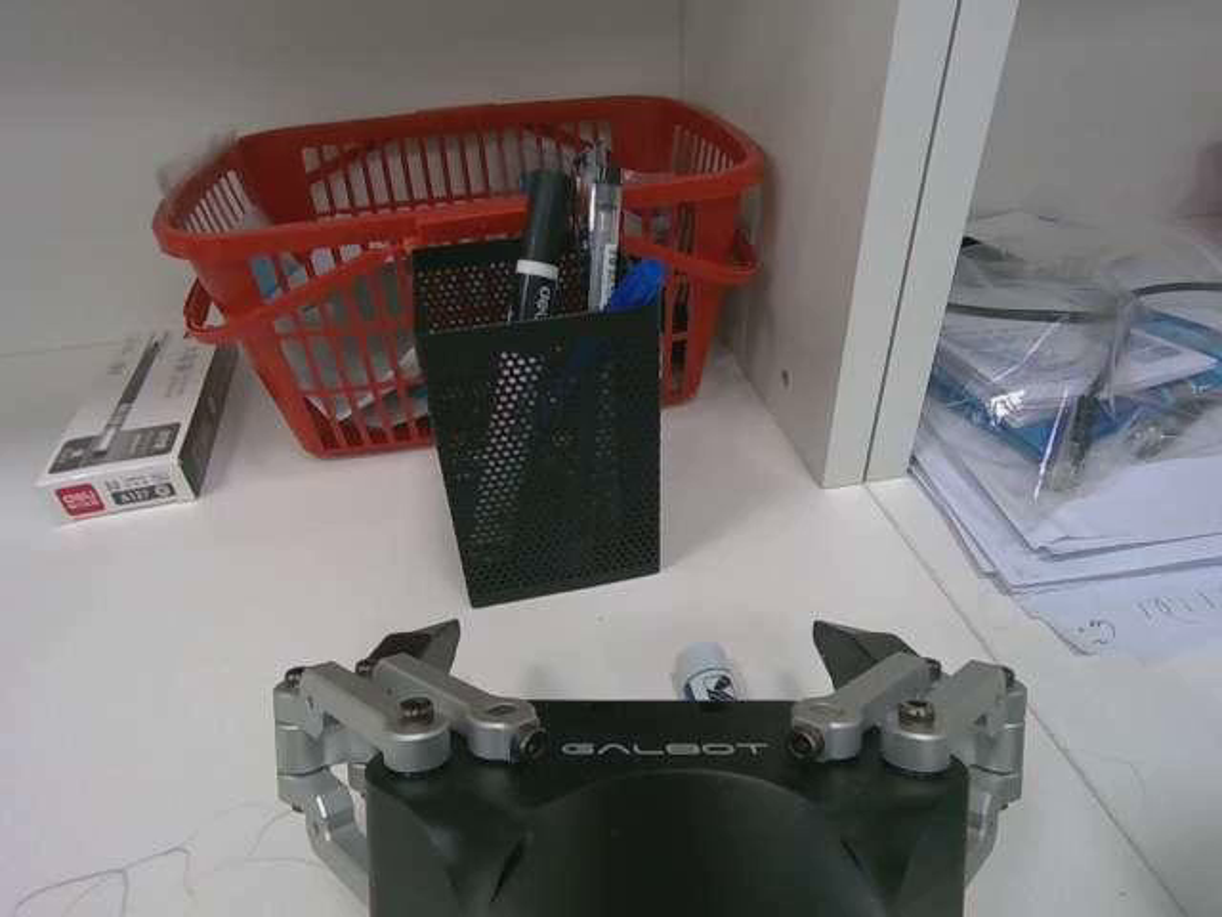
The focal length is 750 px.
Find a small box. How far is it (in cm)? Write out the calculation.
Location: (138, 426)
Endpoints: (81, 409), (210, 455)
Size in pixels = √((210 - 81)² + (455 - 409)²) = 137 px
Actual size ≈ 6.8 cm
Depth = focal length × actual size / size in pixels = 750 × 6.8 / 137 = 37.2 cm
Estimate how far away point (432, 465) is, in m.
0.346
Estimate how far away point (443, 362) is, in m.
0.214
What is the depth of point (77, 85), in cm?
38.3
